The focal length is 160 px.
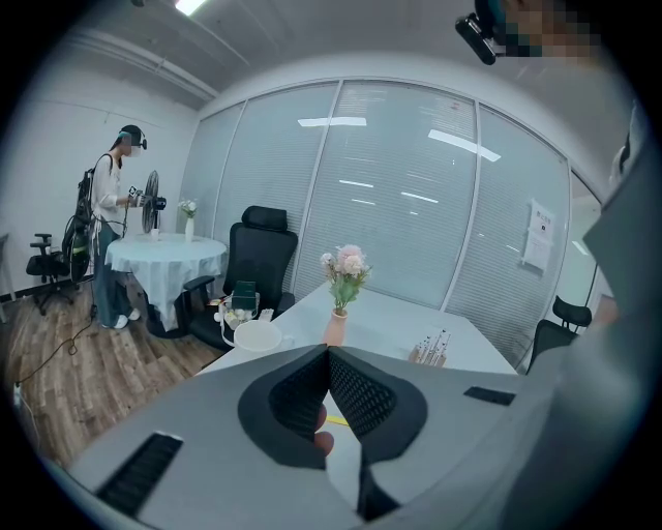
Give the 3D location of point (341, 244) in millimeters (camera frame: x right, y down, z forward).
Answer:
(72, -136, 1074)

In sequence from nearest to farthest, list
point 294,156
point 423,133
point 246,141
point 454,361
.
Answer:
point 454,361, point 423,133, point 294,156, point 246,141

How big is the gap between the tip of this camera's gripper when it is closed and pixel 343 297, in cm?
29.0

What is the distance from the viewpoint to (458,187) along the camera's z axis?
78.8 centimetres

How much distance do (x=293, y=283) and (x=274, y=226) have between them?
1.536 feet

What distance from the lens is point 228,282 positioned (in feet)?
3.461

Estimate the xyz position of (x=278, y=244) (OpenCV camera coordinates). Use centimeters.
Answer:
(-39.3, -14.6, 112.5)

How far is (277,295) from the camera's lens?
1.142 m

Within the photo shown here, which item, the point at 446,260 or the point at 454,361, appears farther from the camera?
the point at 446,260

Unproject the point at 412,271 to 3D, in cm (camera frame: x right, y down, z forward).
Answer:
(52.9, 4.9, 95.8)

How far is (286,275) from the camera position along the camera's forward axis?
124.2 cm

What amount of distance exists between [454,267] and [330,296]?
82.7cm

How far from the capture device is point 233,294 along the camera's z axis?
864mm

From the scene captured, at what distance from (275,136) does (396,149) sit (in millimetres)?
1025

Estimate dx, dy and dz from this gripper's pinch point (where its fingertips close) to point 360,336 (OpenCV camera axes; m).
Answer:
(0.095, 0.206, 0.413)

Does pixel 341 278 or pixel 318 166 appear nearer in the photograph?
pixel 341 278

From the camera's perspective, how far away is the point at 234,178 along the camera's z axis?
4.245ft

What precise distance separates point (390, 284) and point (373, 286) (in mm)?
113

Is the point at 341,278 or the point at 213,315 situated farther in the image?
the point at 213,315

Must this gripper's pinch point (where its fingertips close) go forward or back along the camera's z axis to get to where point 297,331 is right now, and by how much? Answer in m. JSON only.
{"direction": "forward", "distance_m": 0.370}

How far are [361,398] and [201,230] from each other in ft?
7.288

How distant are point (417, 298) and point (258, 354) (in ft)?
3.334

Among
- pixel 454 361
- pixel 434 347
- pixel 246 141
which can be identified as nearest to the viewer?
pixel 434 347

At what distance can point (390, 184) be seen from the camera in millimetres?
920

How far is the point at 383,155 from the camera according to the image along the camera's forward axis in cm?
90.0

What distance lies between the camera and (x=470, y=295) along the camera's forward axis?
33.91 inches

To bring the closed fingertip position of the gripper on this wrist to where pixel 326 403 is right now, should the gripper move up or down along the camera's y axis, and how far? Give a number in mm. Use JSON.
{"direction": "down", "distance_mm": 236}
